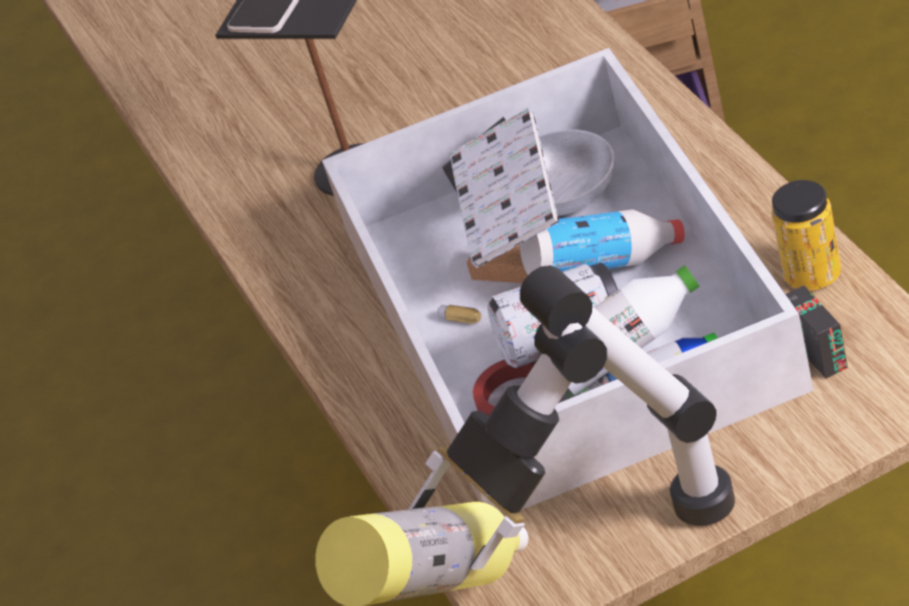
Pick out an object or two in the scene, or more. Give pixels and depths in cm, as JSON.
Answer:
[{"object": "bottle", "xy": [599, 240], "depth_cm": 297.0}]

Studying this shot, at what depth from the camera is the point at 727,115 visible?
14.098 feet

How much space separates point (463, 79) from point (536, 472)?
1.073 metres

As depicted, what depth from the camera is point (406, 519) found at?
2.450 m

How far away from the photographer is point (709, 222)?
2943 mm

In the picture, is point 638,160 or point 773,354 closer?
point 773,354

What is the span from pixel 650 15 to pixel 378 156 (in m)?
0.897

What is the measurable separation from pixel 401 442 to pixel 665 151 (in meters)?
0.496

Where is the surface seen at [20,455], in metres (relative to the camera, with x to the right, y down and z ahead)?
(-0.718, 0.253, 4.063)

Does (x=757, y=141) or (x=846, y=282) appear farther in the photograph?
(x=757, y=141)

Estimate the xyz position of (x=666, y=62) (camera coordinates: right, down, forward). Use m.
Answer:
(0.348, -0.395, 4.047)

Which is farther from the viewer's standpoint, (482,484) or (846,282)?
(846,282)

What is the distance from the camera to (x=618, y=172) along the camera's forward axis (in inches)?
125.20

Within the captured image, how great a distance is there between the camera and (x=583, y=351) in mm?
2427

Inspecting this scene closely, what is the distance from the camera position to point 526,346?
111.99 inches

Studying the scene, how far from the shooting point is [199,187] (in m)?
3.375

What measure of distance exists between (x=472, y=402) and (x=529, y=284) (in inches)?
19.70

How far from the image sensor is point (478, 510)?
8.409 ft
